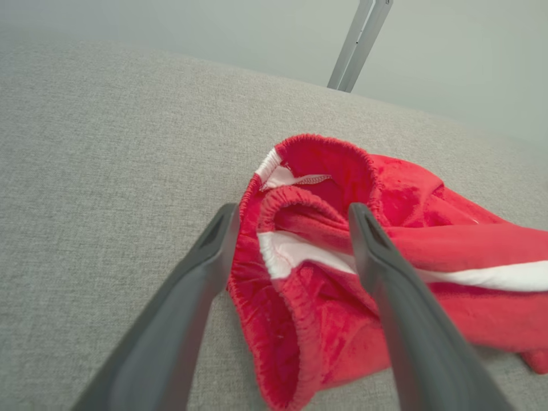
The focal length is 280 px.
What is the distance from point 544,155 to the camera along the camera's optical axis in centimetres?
48.1

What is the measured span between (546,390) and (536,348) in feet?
0.16

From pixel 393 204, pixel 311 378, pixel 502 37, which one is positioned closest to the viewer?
pixel 311 378

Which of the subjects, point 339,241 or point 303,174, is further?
point 303,174

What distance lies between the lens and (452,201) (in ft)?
0.79

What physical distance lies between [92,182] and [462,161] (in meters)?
0.39

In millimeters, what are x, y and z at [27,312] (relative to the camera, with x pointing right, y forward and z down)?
(-115, 130, 50)

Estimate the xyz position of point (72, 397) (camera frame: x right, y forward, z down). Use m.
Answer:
(-0.085, 0.118, 0.081)

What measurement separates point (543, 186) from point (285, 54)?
22.86 inches

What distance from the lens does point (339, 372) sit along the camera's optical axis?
136mm

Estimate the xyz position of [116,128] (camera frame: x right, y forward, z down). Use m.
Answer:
(-0.125, 0.220, -0.061)

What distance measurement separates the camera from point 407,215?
7.86 inches

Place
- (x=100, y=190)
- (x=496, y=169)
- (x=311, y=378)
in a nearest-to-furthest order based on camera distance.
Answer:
(x=311, y=378), (x=100, y=190), (x=496, y=169)

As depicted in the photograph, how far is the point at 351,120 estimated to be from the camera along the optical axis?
0.34 meters

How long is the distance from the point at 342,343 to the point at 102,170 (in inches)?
7.20

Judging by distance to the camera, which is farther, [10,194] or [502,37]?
[502,37]

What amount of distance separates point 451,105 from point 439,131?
535mm

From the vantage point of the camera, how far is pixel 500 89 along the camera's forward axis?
76.6cm

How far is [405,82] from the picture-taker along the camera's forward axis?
74.5 centimetres

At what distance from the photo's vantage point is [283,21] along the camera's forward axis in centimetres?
61.4

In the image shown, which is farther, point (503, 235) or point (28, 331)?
point (503, 235)

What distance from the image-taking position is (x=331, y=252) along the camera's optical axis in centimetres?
13.3

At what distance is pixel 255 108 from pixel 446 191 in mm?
206
